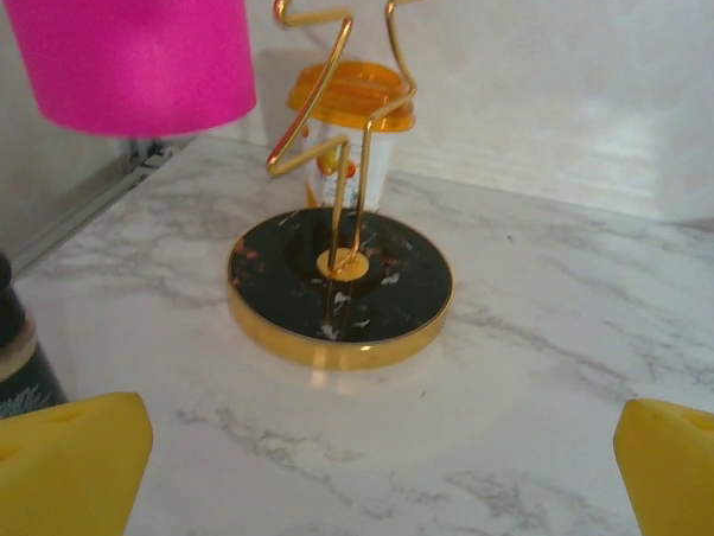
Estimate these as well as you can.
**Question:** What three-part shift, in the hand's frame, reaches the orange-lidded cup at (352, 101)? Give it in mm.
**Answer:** left by 24 millimetres / up by 19 millimetres / forward by 281 millimetres

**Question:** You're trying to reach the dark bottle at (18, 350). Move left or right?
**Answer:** left

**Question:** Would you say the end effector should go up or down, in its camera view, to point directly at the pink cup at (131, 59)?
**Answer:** up

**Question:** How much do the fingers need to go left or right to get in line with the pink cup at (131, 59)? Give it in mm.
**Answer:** left by 82 millimetres

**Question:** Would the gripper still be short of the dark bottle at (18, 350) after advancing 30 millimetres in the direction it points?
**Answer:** yes

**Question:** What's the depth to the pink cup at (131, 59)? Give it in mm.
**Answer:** 148 millimetres

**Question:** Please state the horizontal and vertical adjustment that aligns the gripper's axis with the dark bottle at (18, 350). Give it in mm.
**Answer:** left by 134 millimetres / down by 33 millimetres

